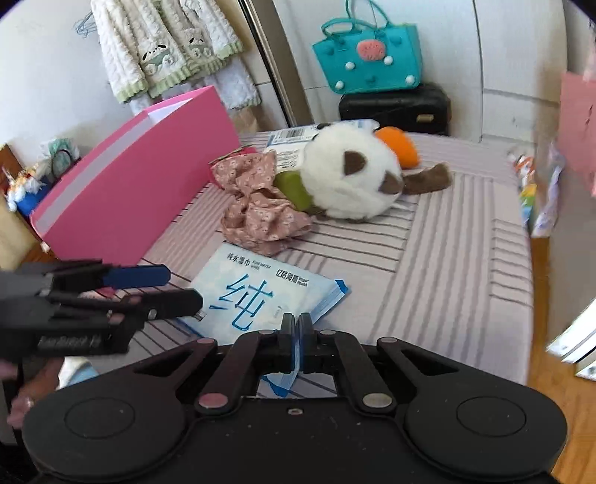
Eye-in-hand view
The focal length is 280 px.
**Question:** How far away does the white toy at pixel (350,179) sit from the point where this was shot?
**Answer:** About 180 millimetres.

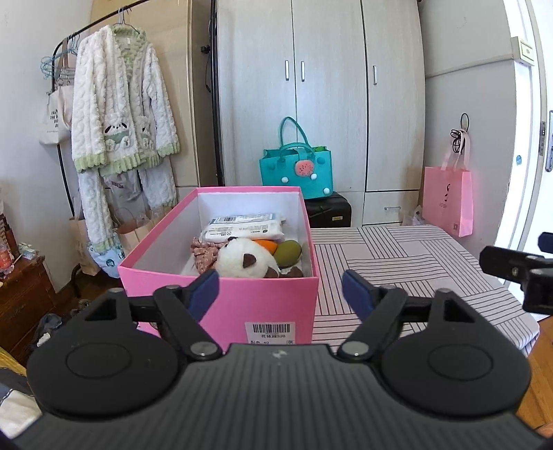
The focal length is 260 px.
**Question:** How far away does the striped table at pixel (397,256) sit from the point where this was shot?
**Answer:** About 426 millimetres.

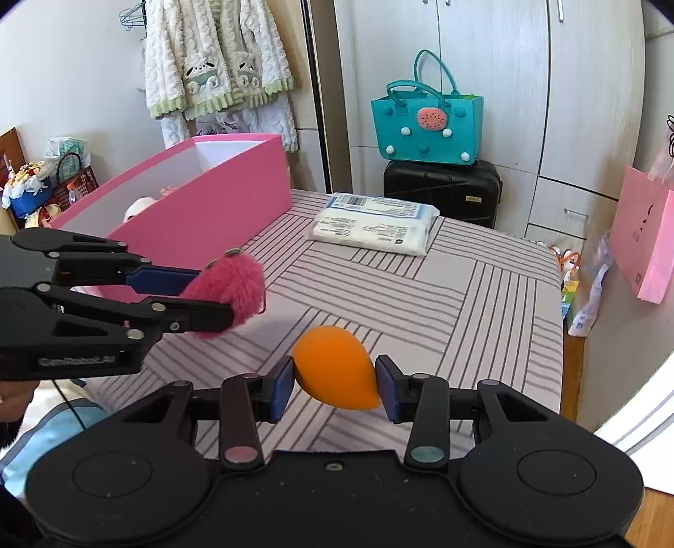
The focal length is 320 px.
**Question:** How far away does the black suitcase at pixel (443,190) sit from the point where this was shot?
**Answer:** About 818 millimetres.

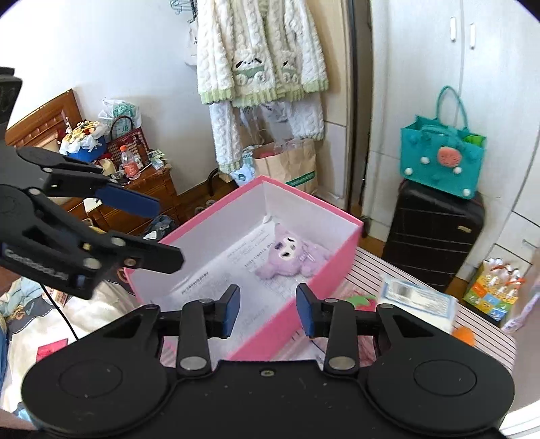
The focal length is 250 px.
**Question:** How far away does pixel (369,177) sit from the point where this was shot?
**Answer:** About 1060 millimetres.

